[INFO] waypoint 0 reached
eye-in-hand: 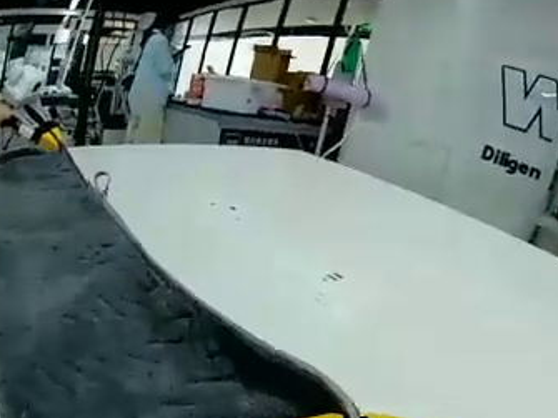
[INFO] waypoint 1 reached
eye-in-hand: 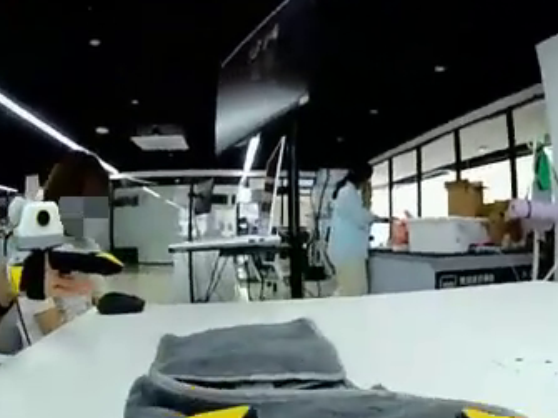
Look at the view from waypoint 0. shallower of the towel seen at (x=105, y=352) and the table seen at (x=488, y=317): The towel.
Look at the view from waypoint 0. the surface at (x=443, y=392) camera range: 20.9 cm.
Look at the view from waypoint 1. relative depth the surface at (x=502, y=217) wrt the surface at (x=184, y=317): 177.8 cm.
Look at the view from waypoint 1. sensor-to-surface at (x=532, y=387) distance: 22.5 cm.
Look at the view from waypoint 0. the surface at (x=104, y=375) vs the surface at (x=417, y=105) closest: The surface at (x=104, y=375).
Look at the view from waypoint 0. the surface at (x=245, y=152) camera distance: 99.7 cm.
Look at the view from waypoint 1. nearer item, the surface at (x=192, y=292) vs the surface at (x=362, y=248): The surface at (x=362, y=248).
